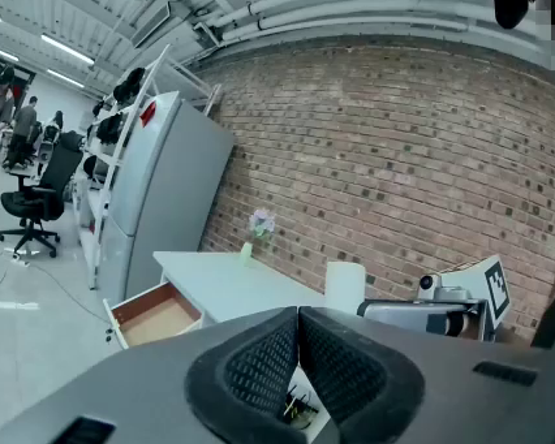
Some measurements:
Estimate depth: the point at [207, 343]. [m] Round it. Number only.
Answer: 0.07
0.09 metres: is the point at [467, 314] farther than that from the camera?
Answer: Yep.
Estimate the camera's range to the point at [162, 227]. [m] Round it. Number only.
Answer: 1.17
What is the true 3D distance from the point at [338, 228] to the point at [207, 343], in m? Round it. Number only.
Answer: 1.03
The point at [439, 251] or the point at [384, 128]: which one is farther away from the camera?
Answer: point at [384, 128]
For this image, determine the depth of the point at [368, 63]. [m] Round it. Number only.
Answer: 1.03
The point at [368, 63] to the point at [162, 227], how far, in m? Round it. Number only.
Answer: 1.75
